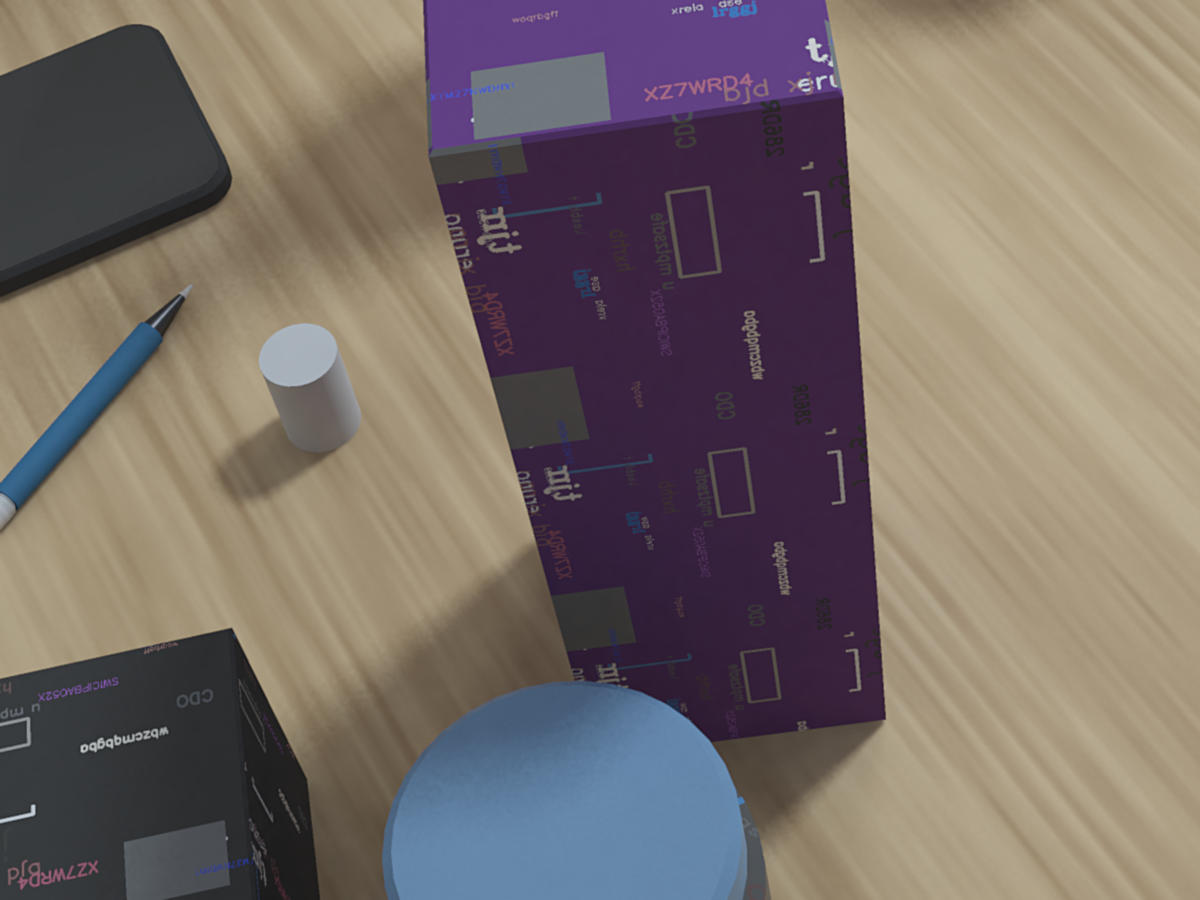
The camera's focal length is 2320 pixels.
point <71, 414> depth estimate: 58.3 cm
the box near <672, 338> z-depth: 39.9 cm
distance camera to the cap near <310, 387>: 55.5 cm
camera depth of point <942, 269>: 58.3 cm
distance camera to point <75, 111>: 64.7 cm
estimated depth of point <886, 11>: 64.0 cm
